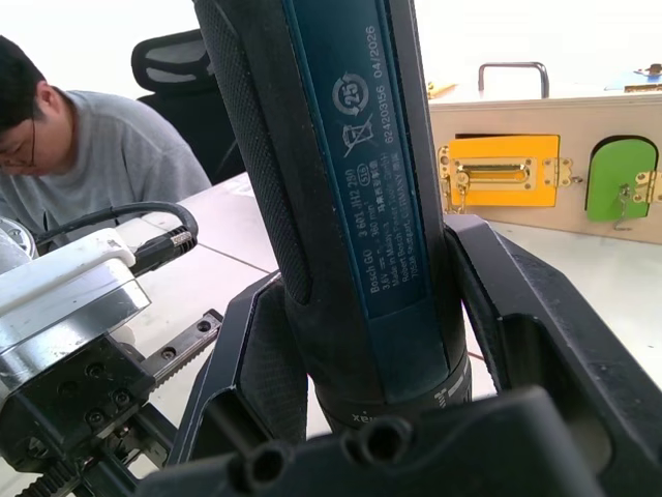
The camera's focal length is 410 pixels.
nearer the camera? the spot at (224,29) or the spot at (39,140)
The spot at (224,29) is closest.
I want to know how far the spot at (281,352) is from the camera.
Estimated at 8.2 cm.
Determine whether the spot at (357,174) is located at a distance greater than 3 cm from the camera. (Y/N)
Y.
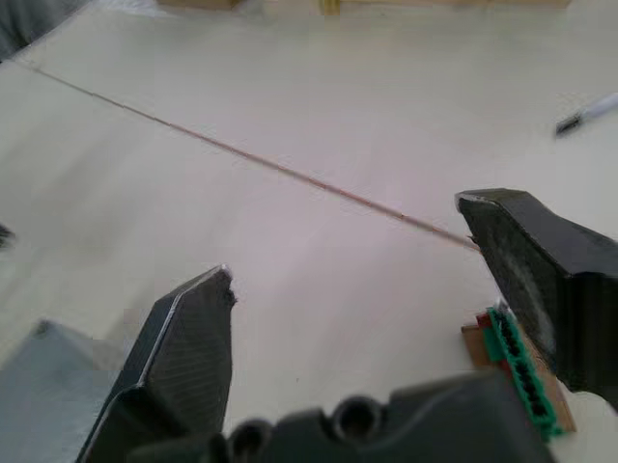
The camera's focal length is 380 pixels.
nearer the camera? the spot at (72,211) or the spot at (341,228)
The spot at (341,228) is closest.
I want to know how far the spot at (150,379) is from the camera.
Estimated at 6.4 cm.
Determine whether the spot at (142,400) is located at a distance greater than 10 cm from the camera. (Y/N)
N.
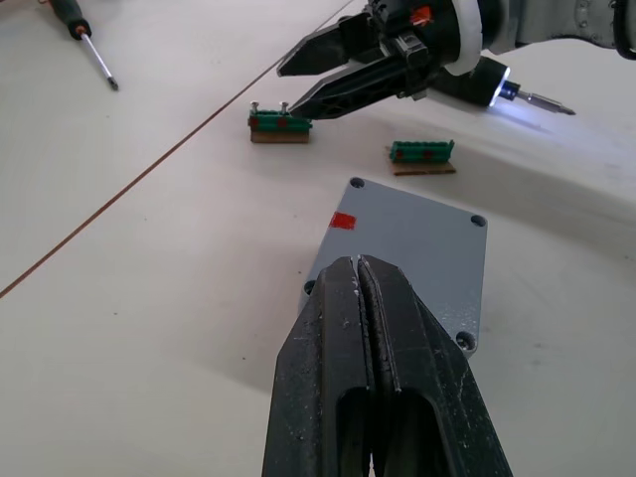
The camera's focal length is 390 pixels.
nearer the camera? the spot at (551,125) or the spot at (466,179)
The spot at (466,179) is closest.
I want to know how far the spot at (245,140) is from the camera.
Estimated at 30.4 cm.
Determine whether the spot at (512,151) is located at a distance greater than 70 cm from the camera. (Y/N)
N.
